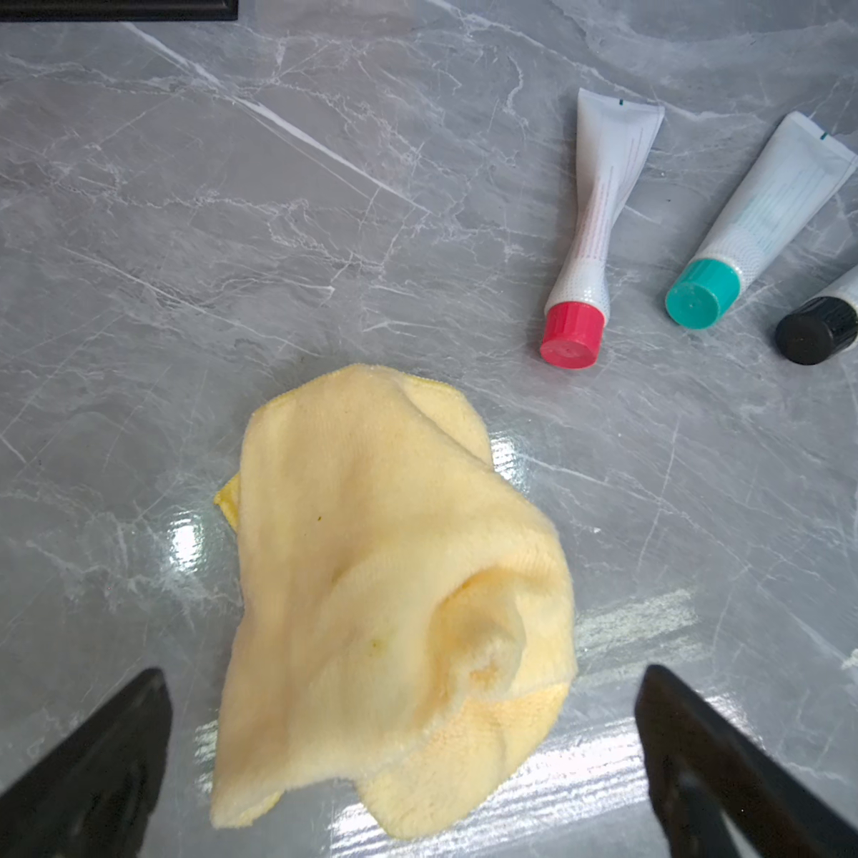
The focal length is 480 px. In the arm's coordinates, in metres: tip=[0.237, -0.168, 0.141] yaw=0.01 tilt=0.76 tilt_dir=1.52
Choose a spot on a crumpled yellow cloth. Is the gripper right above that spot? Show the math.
Crumpled yellow cloth: pixel (389, 578)
Spot straight below the gripper: (399, 642)
Error right in the picture ≈ -0.004 m
Error up in the picture ≈ 0.020 m
Picture right, in the arm's axes = (cos(yaw), sin(yaw)) = (cos(0.01), sin(0.01)) = (1.000, 0.010)
Picture up, in the arm's axes = (-sin(yaw), cos(yaw)) = (-0.010, 1.000)
Move = error right × picture right + error up × picture up = -0.004 × (1.000, 0.010) + 0.020 × (-0.010, 1.000) = (-0.004, 0.020) m
Goal = tip + move = (0.237, -0.168) + (-0.004, 0.020) = (0.233, -0.148) m
Distance to move = √((-0.004)² + 0.020²) = 0.02040 m
Lined up (within 0.02 m)? 0.02040 ≥ 0.02, so no
